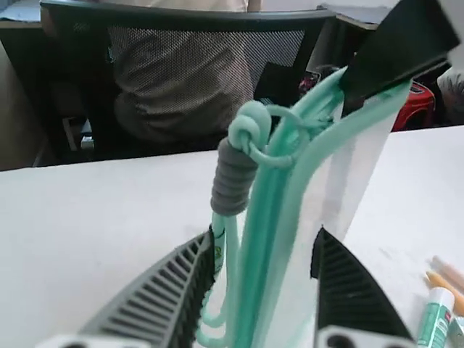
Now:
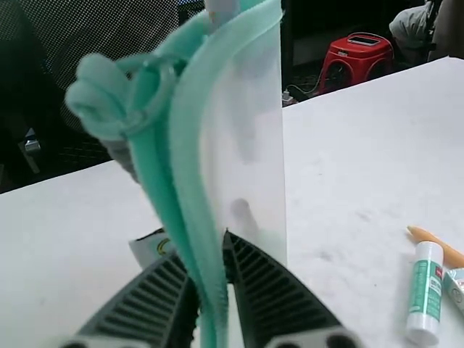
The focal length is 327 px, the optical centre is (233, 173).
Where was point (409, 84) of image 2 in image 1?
[449, 141]
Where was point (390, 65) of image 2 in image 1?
[430, 116]
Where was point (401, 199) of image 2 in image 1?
[423, 246]
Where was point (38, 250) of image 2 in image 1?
[95, 220]
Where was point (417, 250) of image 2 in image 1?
[431, 294]
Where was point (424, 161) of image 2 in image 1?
[451, 216]
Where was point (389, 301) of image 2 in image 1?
hidden
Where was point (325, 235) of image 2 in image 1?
hidden
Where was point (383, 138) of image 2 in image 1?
[416, 186]
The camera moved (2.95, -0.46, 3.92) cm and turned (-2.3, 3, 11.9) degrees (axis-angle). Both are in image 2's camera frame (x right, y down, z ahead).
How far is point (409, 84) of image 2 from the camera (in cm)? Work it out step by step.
In image 1: (449, 141)
Lens distortion: small
Without the rotation = (449, 141) rotated by (2.3, -3, -11.9) degrees = (415, 88)
Shift in x = 415 − 409 = 6 px, too small to triangulate
Estimated depth ≈ 51.9 cm
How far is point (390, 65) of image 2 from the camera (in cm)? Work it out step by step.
In image 1: (430, 116)
Lens distortion: small
Without the rotation = (430, 116) rotated by (2.3, -3, -11.9) degrees = (392, 67)
Shift in x = 392 − 390 = 2 px, too small to triangulate
Estimated depth ≈ 130.6 cm
